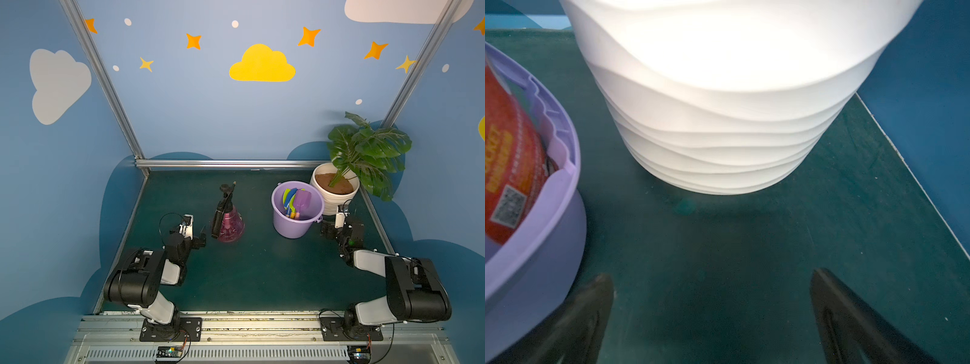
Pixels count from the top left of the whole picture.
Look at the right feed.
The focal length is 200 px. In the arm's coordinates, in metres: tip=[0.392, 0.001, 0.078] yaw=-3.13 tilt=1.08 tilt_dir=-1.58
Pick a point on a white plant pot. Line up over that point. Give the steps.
White plant pot: pixel (725, 126)
Spot straight below the gripper: (705, 306)
Error right in the image ≈ 0.007 m
Error up in the image ≈ 0.074 m
Image right, in the arm's axes = (cos(yaw), sin(yaw)) = (cos(-3.13), sin(-3.13)) = (-1.000, -0.012)
Image up, in the arm's axes = (-sin(yaw), cos(yaw)) = (0.012, -1.000)
Move = error right × image right + error up × image up = 0.007 × (-1.000, -0.012) + 0.074 × (0.012, -1.000) = (-0.006, -0.074) m
New position = tip + move = (0.392, 0.001) + (-0.006, -0.074) = (0.386, -0.073) m
Length of the move = √((-0.006)² + (-0.074)²) = 0.074 m
Lined up before the move (within 0.02 m)? 0.074 ≥ 0.02, so no
